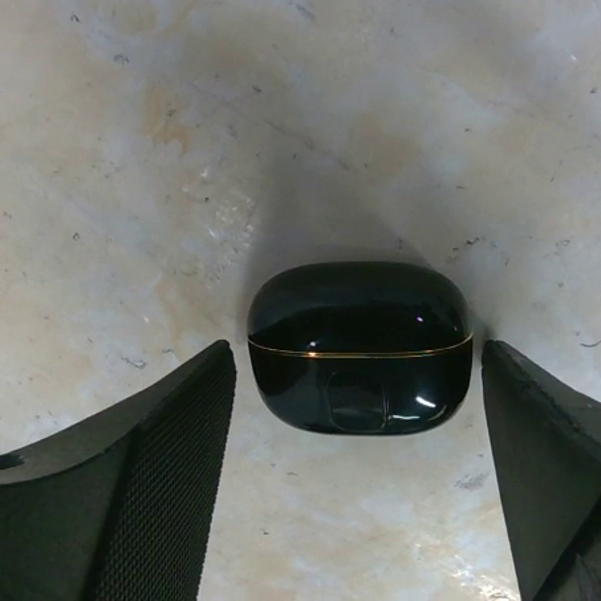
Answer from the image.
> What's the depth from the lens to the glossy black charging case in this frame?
12.6 cm
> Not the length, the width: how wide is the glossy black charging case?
5.1 cm
